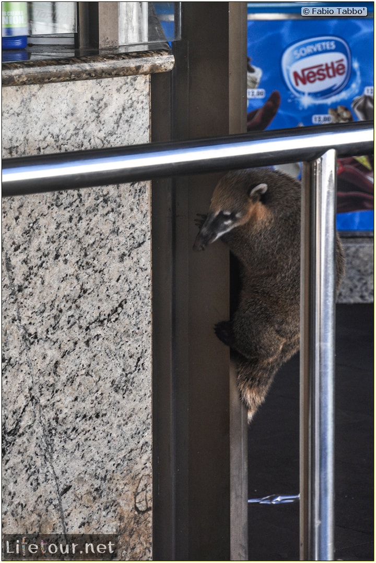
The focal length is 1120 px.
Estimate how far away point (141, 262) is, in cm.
183.4
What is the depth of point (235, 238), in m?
1.971
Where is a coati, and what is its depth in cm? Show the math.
Location: (263, 272)
Endpoints: (249, 420), (256, 170)
Span in the image = sqrt((256 - 249)^2 + (420 - 170)^2) = 250 px
Actual span: about 44.0 cm
Depth = focal length * actual span / span in the image = 1120 * 44.0 / 250 = 197.1 cm
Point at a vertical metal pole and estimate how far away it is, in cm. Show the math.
Location: (317, 357)
Endpoints: (314, 560), (323, 155)
Span in the image = sqrt((323 - 314)^2 + (560 - 155)^2) = 405 px
Actual span: about 50.9 cm
Depth = focal length * actual span / span in the image = 1120 * 50.9 / 405 = 140.8 cm
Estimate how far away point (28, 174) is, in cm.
126.2
